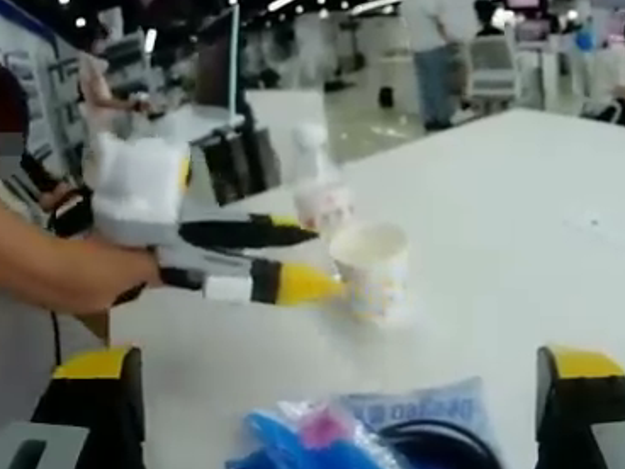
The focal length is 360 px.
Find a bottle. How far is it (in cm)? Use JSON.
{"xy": [321, 194], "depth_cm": 36.0}
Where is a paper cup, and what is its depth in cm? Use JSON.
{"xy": [367, 252], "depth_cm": 32.4}
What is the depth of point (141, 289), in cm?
23.8
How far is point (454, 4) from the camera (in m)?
3.082
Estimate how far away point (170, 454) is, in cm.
20.8
